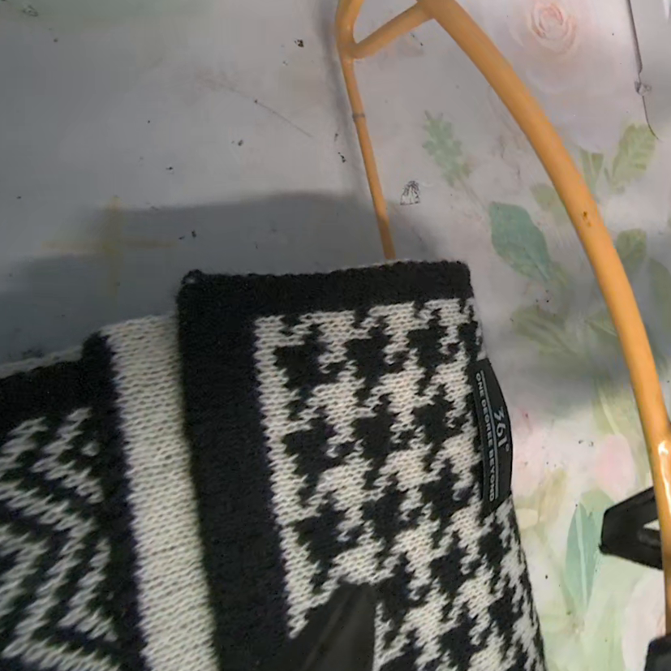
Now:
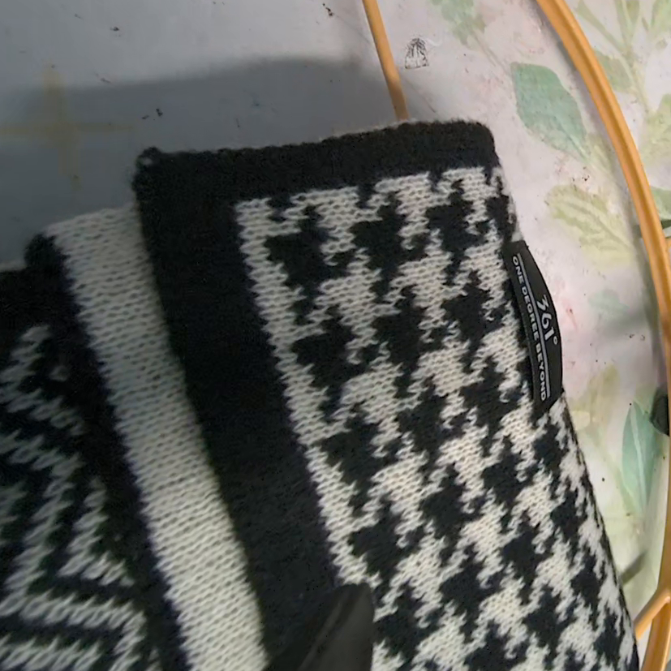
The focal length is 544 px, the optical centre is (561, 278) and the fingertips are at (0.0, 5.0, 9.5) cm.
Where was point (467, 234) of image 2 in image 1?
[440, 353]
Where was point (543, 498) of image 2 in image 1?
[483, 592]
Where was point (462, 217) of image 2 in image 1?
[437, 339]
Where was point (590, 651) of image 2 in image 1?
out of view
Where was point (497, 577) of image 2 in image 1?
[434, 664]
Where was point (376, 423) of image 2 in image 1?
[344, 511]
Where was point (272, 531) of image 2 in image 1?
[241, 600]
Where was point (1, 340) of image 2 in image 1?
[52, 418]
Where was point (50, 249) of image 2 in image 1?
[103, 346]
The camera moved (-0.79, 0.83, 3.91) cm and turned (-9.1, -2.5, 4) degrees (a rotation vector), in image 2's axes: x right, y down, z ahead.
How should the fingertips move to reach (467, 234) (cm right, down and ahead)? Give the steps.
Match in image 1: (440, 353)
Lens distortion: small, but non-square pixels can throw off triangulation
Depth by eye ≈ 16.8 cm
Right of the camera = (x - centre x) · depth / focal length = (467 - 561) · 16.8 / 544 = -2.9 cm
Down from the camera = (y - centre y) · depth / focal length = (234 - 278) · 16.8 / 544 = -1.4 cm
Offset = (right, down, depth) - fingertips = (-2.9, -1.4, 16.8) - (0.0, 5.0, 9.5) = (-2.9, -6.4, 7.3) cm
Between the fingers? no
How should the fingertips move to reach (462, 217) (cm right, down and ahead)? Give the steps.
Match in image 1: (437, 339)
Lens distortion: small, but non-square pixels can throw off triangulation
Depth by eye ≈ 16.7 cm
Right of the camera ≈ -3.0 cm
Down from the camera ≈ -1.7 cm
Offset = (right, down, depth) - fingertips = (-3.0, -1.7, 16.7) - (0.0, 5.0, 9.5) = (-3.0, -6.7, 7.2) cm
Between the fingers? no
